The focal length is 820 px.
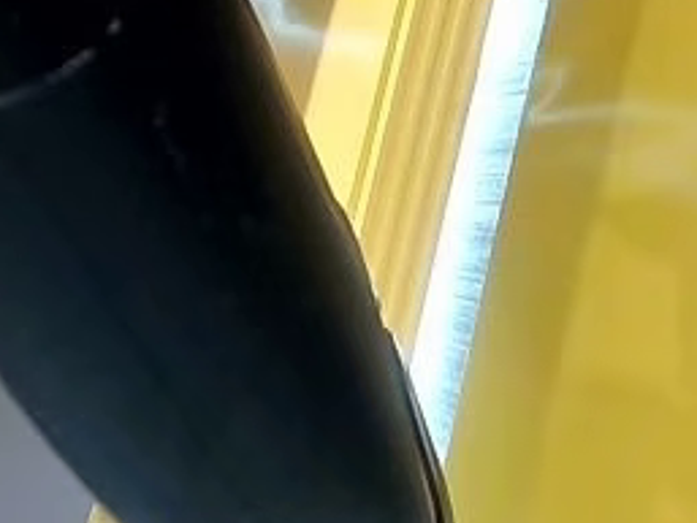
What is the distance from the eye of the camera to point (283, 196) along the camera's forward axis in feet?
0.243

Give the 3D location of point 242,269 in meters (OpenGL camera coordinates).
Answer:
(-0.009, 0.000, -0.073)

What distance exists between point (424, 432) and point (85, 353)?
0.046m

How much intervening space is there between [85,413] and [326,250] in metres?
0.027

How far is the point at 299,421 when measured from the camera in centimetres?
8.4

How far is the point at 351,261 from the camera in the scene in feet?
0.279

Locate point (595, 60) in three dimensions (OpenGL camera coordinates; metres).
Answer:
(0.263, 0.217, -0.868)

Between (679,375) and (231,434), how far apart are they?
696 mm

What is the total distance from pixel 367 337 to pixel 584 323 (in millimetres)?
767

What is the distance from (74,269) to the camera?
2.68 inches

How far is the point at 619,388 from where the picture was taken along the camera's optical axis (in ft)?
2.516

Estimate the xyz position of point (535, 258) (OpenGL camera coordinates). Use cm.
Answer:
(19.8, 0.8, -89.5)

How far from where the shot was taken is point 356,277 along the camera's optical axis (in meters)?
0.086

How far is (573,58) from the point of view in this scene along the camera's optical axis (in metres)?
0.900

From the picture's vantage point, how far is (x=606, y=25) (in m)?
0.865

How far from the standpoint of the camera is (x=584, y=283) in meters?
0.829
